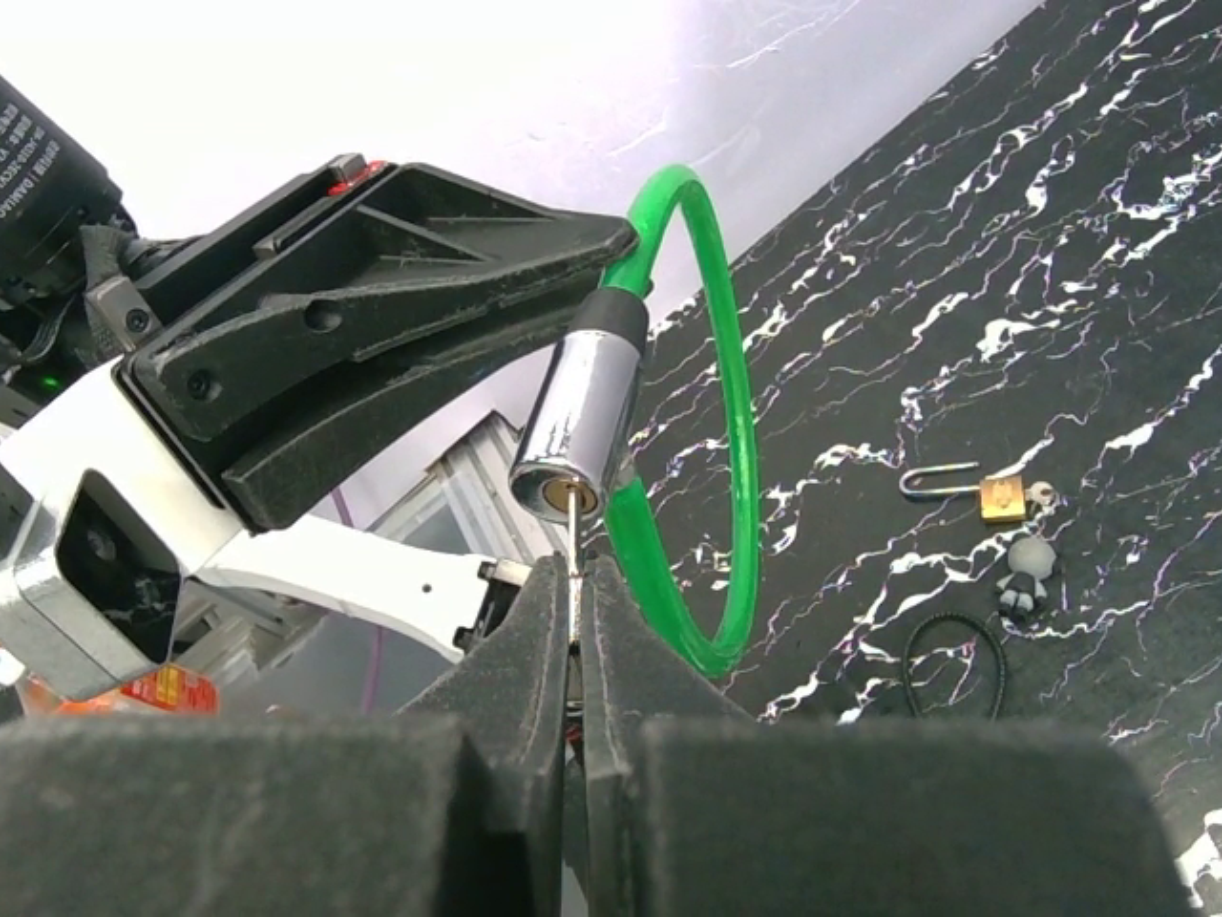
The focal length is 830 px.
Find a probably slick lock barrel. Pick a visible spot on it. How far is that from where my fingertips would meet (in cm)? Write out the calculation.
Where the fingertips would meet: pixel (576, 573), depth: about 14.9 cm
Probably slick lock barrel: pixel (571, 444), depth: about 16.4 cm
Forward = object depth - fingertip depth = 16.4 - 14.9 = 1.5 cm
Right of the fingertips: about -0.1 cm
Down from the fingertips: about -2.4 cm
Distance = sqrt(forward^2 + right^2 + down^2) = sqrt(1.5^2 + (-0.1)^2 + (-2.4)^2) = 2.8 cm
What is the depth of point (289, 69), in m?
0.594
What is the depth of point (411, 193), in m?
0.238
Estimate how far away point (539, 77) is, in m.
0.665
